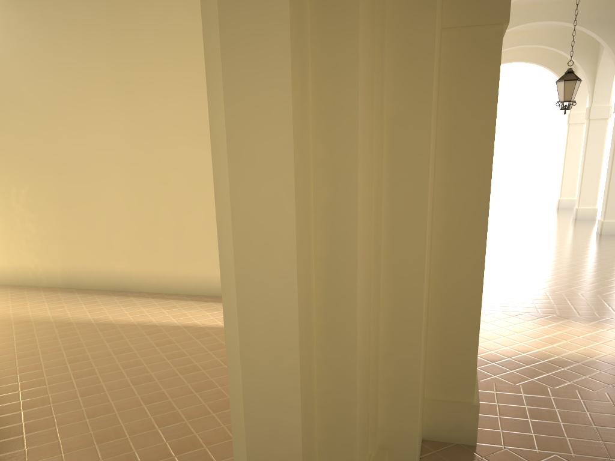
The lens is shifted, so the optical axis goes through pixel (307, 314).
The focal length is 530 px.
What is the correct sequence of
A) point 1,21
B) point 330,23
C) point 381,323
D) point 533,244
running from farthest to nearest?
point 533,244
point 1,21
point 381,323
point 330,23

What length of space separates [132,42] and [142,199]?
2.74 metres

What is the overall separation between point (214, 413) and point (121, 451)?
1058mm

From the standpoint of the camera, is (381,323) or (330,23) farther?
(381,323)

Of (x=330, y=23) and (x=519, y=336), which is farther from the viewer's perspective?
(x=519, y=336)

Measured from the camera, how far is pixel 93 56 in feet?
31.5

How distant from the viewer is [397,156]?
3492 millimetres

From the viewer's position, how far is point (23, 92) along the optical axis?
1020 centimetres

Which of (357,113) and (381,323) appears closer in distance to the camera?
(357,113)

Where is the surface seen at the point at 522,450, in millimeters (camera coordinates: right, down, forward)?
(1992, 1260, 4865)

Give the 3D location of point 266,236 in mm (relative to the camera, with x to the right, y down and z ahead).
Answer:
(-210, -401, 2721)

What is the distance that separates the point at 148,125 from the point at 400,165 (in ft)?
24.9

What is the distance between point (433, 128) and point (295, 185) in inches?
59.3

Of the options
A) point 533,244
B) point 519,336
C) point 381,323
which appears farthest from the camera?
point 533,244

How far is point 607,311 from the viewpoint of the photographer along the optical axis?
8870mm

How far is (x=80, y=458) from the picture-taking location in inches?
193

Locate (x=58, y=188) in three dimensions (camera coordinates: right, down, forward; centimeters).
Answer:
(-503, -255, 1062)

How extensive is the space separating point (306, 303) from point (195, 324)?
19.8ft

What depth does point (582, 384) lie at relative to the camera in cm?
618

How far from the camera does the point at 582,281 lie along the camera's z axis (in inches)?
426

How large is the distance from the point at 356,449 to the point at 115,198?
8694 millimetres

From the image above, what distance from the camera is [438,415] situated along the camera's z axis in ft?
16.3

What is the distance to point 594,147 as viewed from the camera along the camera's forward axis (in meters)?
19.1
